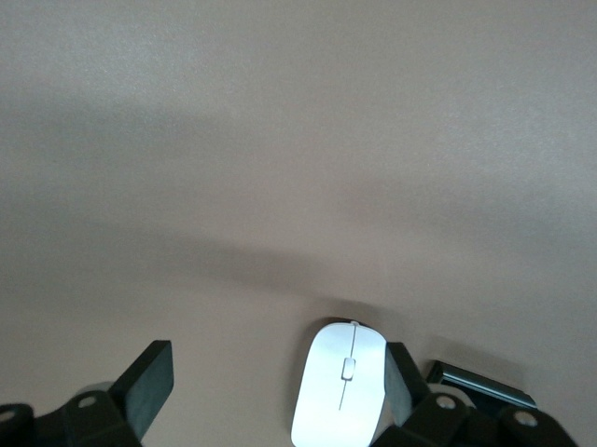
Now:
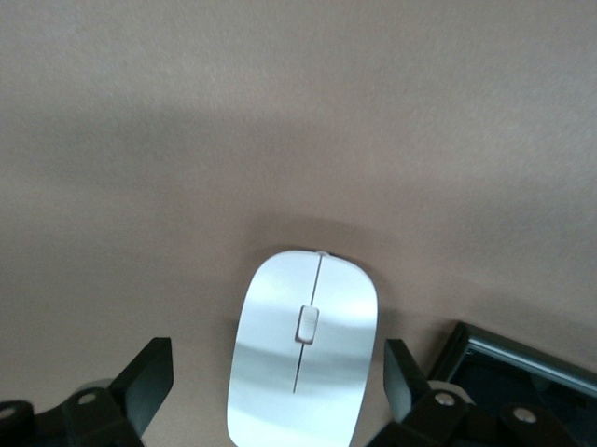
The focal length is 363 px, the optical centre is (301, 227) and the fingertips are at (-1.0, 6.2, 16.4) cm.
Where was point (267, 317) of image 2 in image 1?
[322, 365]
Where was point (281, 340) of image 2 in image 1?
[332, 379]
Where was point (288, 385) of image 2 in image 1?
[336, 405]
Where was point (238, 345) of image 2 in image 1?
[303, 383]
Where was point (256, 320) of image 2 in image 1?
[315, 368]
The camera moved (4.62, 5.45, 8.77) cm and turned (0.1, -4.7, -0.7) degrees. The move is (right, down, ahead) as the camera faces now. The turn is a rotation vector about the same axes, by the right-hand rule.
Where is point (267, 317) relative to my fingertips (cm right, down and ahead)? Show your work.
Match in image 1: (322, 365)
Lens distortion: small
Without the rotation = (322, 365) rotated by (-0.1, 4.7, 0.7) degrees = (350, 367)
Shift in x = 350 − 267 = 83 px
Pixels from centre = 350 − 301 = 49 px
Depth = (focal length × move right − pixels from centre × move ahead) / shift = (363 × 4.62 − 49 × 8.77) / 83 = (1677.06 − 429.73) / 83 = 1247.33 / 83 = 15.0 cm
Right of the camera = (x − centre x) × depth / focal length = (267 − 301) × 15.0 / 363 = -1.4 cm
Down from the camera = (y − centre y) × depth / focal length = (317 − 227) × 15.0 / 363 = 3.7 cm
From the fingertips = (right, down, depth) − fingertips = (-1.4, 3.7, 15.0) − (-1.0, 6.2, 16.4) = (-0.4, -2.5, -1.4) cm
Would the fingertips close on that exact spot? no
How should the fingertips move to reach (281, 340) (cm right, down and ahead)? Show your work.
Match in image 1: (332, 379)
Lens distortion: small
Without the rotation = (332, 379) rotated by (-0.1, 4.7, 0.7) degrees = (360, 382)
Shift in x = 360 − 281 = 79 px
Pixels from centre = 360 − 301 = 59 px
Depth = (focal length × move right − pixels from centre × move ahead) / shift = (363 × 4.62 − 59 × 8.77) / 79 = (1677.06 − 517.43) / 79 = 1159.63 / 79 = 14.7 cm
Right of the camera = (x − centre x) × depth / focal length = (281 − 301) × 14.7 / 363 = -0.8 cm
Down from the camera = (y − centre y) × depth / focal length = (340 − 227) × 14.7 / 363 = 4.6 cm
From the fingertips = (right, down, depth) − fingertips = (-0.8, 4.6, 14.7) − (-1.0, 6.2, 16.4) = (0.2, -1.6, -1.7) cm
Would the fingertips close on that exact spot? maybe
